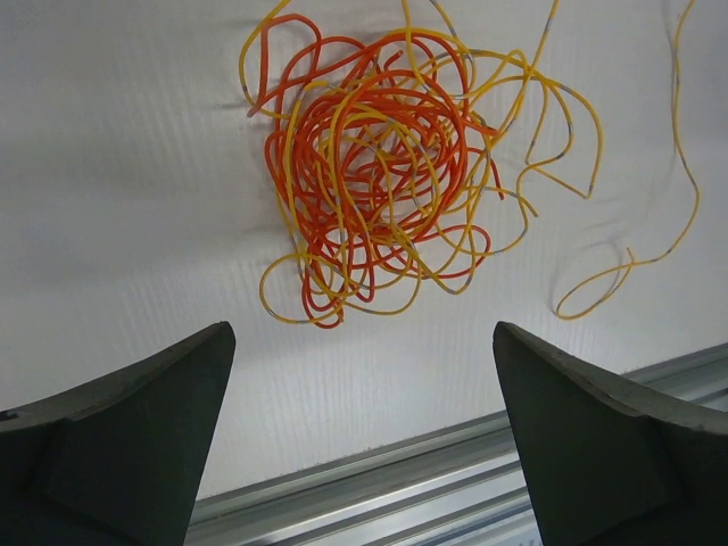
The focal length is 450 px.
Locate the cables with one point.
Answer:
(375, 171)

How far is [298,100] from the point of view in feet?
0.576

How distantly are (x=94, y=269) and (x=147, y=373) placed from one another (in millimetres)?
106

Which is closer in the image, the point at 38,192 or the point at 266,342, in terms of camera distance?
the point at 38,192

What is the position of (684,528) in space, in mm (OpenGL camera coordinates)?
(47, -33, -61)

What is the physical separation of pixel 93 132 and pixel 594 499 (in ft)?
0.623

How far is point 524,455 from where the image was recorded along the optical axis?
0.119 meters

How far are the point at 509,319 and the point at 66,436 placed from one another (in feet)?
0.774

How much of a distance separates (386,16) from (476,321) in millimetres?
161

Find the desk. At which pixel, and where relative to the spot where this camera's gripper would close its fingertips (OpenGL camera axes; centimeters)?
(137,171), offset (-8.2, 6.4, -2.3)

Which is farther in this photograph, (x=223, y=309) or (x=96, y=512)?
(x=223, y=309)

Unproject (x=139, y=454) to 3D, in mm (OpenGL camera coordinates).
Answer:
(-42, -32, -89)

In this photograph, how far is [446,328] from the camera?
0.249 meters

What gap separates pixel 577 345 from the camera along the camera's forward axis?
288 mm

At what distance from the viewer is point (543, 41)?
201 millimetres

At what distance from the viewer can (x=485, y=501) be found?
1.057ft

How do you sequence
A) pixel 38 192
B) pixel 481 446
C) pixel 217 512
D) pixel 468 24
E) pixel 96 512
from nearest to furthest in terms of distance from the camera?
pixel 96 512, pixel 38 192, pixel 468 24, pixel 217 512, pixel 481 446

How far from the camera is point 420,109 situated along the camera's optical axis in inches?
6.90

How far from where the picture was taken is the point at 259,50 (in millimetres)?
169
